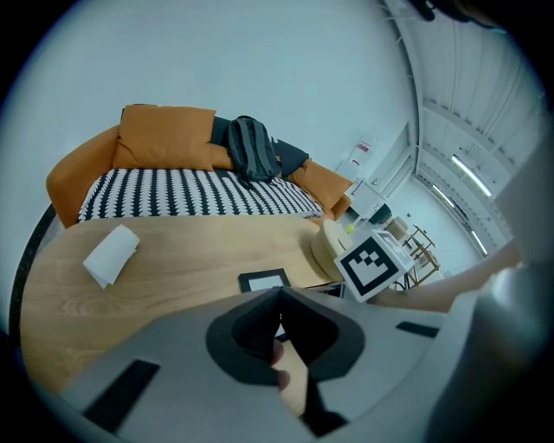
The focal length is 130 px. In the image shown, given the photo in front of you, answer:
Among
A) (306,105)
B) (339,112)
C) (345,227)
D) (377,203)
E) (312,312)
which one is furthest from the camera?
(377,203)

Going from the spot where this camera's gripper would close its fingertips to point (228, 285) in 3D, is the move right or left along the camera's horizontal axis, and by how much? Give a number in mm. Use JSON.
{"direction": "left", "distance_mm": 107}

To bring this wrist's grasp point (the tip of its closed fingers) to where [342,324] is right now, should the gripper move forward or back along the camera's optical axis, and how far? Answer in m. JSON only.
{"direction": "back", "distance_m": 0.058}

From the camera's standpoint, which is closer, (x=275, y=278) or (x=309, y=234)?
(x=275, y=278)

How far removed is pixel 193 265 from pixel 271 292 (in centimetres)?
22.0

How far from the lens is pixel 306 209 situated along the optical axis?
886 millimetres

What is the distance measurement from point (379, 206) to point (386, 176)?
5.512 feet

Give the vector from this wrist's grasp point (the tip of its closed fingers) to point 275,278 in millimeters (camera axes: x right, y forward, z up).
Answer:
(-11, 182, -79)

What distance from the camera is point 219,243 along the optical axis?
0.993 ft

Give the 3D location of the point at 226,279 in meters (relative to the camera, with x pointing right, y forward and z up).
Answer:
(-0.104, 0.247, -0.120)

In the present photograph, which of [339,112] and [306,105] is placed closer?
[306,105]

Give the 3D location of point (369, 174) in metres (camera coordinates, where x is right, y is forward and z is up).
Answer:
(1.935, 2.317, 1.002)

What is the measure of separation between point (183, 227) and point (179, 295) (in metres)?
0.16

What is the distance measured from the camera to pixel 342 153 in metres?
1.53

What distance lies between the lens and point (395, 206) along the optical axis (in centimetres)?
461.5

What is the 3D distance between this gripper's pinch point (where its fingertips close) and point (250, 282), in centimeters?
17.6

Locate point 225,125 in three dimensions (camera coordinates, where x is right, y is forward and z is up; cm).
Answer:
(-34.2, 71.9, 64.8)

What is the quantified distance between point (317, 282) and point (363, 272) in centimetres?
25.1

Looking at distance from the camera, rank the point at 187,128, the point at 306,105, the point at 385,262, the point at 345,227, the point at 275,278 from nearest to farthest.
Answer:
the point at 385,262 → the point at 275,278 → the point at 187,128 → the point at 306,105 → the point at 345,227

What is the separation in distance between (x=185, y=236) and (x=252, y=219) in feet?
0.69

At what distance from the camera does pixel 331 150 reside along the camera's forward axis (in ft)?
4.64

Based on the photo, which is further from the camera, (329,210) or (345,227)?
(345,227)

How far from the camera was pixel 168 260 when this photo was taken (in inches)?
8.39

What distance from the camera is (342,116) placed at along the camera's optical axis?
111.6 cm

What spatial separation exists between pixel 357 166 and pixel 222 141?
164.0 cm

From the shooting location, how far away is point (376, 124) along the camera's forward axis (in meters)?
1.39

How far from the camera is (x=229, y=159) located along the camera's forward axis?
75.4 cm
